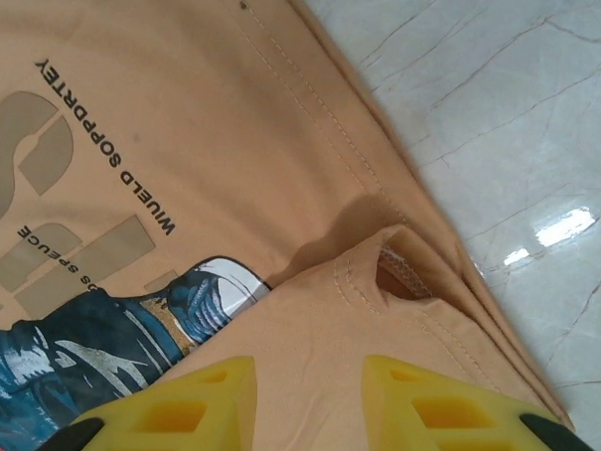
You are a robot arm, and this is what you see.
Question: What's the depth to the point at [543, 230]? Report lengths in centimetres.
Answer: 13.6 cm.

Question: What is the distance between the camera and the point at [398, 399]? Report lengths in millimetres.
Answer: 68 mm.

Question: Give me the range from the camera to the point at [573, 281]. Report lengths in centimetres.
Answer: 14.0 cm.

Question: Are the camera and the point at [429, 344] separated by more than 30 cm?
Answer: Nope.

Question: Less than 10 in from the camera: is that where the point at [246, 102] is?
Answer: Yep.

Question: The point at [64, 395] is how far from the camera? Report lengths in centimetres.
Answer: 22.2 cm.

